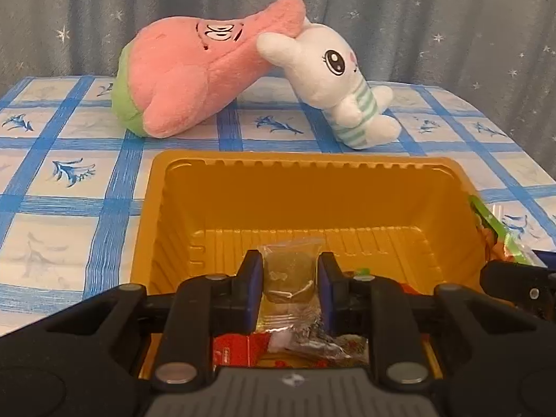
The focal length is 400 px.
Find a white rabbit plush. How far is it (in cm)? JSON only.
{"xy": [318, 64], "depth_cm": 40.1}
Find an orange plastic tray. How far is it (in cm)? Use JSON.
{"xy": [401, 219], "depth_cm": 36.2}
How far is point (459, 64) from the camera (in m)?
0.78
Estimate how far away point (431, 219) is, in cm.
35.4
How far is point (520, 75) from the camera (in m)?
0.77
